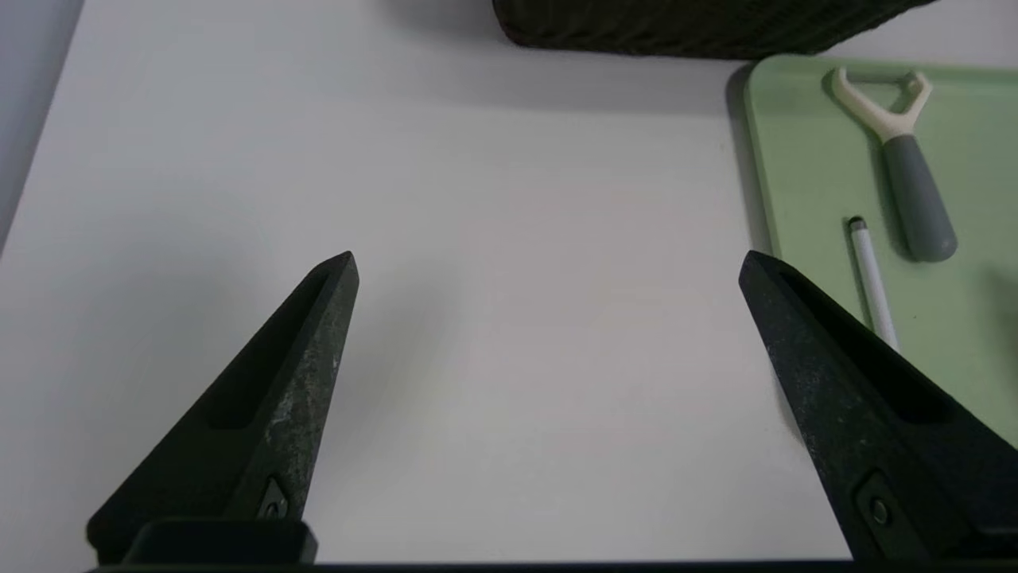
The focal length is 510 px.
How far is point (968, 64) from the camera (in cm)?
37.6
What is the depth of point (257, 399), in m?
0.080
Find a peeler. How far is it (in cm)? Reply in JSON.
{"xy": [931, 239], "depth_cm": 30.5}
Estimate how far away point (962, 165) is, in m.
0.344
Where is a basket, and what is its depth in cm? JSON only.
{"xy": [690, 29], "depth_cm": 31.9}
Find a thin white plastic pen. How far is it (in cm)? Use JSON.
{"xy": [856, 225], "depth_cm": 31.5}
